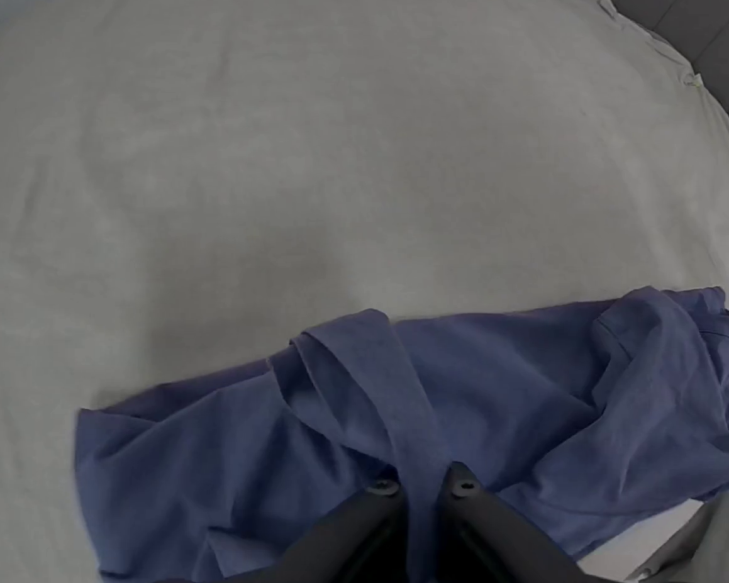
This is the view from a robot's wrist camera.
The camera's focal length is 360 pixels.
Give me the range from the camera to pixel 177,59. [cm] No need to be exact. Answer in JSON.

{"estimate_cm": 26}

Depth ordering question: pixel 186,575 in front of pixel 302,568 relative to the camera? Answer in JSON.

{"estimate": false}

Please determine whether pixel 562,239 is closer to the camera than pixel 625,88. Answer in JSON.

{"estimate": true}

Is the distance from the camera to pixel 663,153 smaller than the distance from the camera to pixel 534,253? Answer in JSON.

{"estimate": false}

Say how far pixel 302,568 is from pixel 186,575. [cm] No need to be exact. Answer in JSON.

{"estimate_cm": 12}

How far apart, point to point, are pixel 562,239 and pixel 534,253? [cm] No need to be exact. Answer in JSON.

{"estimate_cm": 3}

